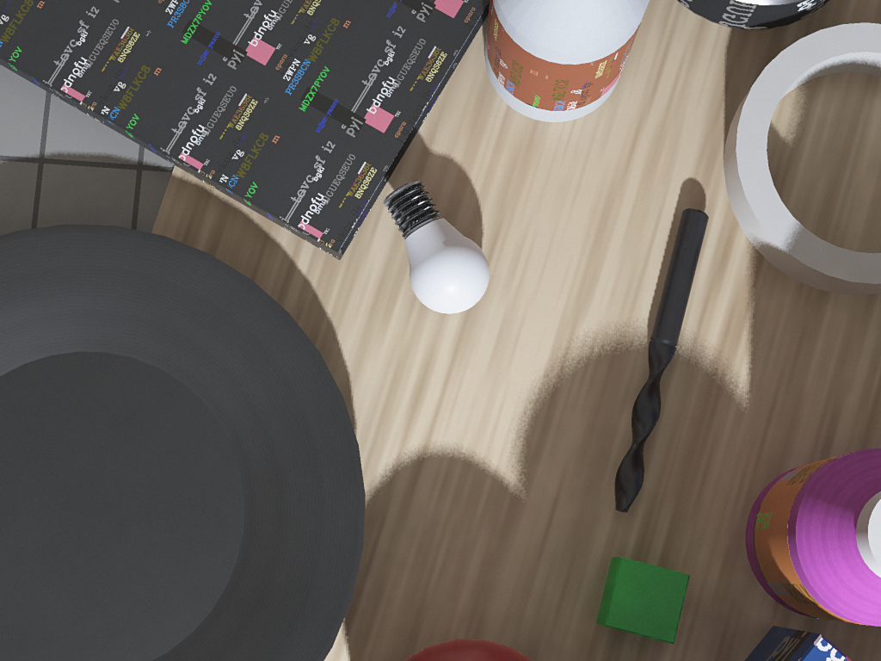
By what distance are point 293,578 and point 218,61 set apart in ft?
0.635

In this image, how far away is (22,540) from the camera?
56.5 cm

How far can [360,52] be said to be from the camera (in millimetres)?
581

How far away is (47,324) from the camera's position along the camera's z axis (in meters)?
0.572

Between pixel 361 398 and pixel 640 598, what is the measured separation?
0.126 meters

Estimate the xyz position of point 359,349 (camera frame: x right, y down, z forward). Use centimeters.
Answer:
(-3.0, 0.7, 58.0)

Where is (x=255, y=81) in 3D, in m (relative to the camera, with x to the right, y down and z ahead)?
(-0.069, -0.093, 0.579)

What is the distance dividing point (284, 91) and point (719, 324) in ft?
0.607

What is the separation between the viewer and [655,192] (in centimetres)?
59.0

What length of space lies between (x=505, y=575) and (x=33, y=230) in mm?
213

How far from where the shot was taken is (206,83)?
1.899 ft

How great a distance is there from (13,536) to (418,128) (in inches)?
8.40

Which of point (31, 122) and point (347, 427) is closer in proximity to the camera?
point (347, 427)

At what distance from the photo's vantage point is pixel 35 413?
572 mm

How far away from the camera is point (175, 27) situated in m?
0.582

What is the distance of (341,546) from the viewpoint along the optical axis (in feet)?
1.808

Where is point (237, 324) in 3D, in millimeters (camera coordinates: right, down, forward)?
(-74, -2, 566)

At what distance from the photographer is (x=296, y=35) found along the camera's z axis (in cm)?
58.2

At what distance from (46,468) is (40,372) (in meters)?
0.036
